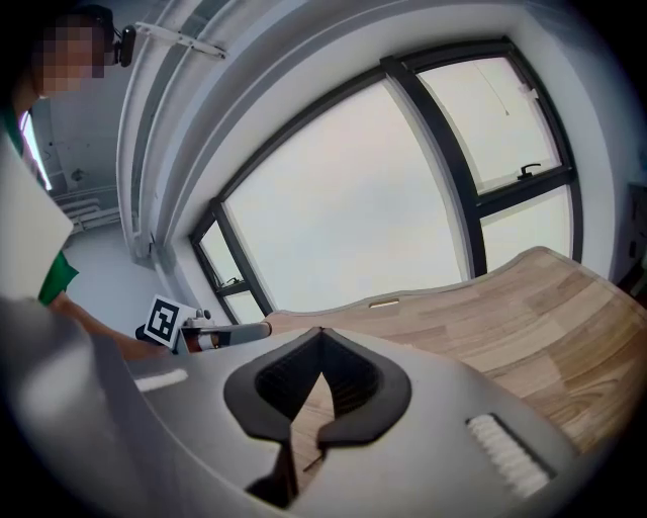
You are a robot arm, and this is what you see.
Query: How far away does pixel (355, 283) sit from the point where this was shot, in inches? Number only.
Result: 41.0
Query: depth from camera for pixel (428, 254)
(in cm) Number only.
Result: 79.1
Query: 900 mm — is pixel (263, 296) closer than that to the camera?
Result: No.
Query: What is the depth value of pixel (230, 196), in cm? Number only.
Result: 126.5
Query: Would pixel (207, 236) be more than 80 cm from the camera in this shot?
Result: Yes.
